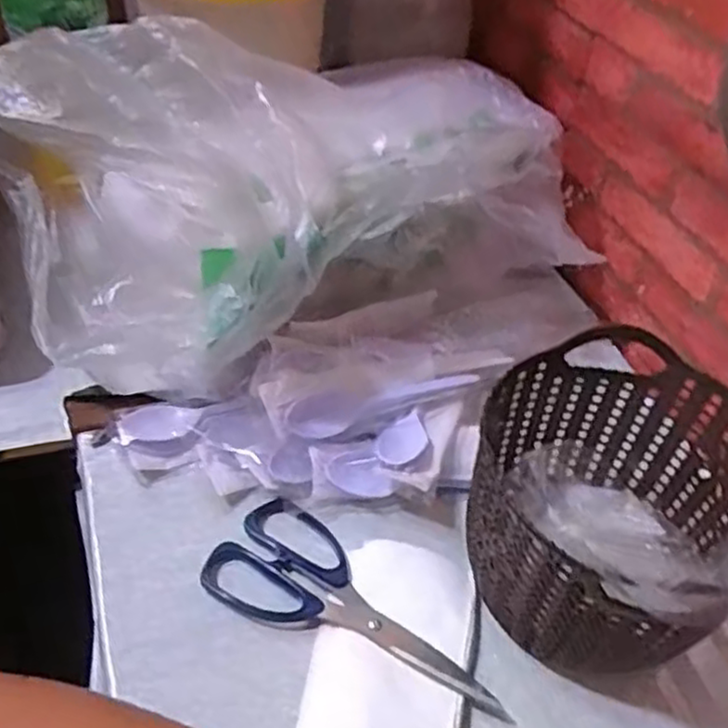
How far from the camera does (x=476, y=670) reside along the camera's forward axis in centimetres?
40.6

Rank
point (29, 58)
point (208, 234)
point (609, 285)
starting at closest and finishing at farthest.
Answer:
point (29, 58)
point (208, 234)
point (609, 285)

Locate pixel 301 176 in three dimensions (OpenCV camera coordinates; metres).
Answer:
(-0.036, -0.107, 0.431)

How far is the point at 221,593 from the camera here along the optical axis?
1.381 feet

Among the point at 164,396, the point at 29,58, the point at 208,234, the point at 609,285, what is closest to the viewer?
the point at 29,58

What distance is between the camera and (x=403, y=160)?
0.519 metres

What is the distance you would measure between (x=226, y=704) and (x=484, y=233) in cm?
36.0

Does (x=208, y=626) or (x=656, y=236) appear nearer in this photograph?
(x=208, y=626)

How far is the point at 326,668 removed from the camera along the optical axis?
396 mm

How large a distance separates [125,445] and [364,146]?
0.249 m

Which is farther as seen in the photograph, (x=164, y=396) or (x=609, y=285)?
(x=609, y=285)

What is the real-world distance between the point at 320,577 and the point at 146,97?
11.40 inches

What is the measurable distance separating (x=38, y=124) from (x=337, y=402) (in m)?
0.231

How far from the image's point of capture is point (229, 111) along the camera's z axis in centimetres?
41.9

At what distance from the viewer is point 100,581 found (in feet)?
1.373

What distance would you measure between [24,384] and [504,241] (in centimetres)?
35.3

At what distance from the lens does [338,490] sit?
471 millimetres

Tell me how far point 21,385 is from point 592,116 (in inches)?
18.28

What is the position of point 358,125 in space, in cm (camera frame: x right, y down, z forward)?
(-0.4, -15.5, 49.1)

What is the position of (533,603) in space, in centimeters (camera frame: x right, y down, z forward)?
(8.5, 12.0, 36.8)

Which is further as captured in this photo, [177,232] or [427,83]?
[427,83]

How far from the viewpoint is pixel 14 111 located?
364 mm

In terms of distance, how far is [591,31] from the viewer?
567 mm
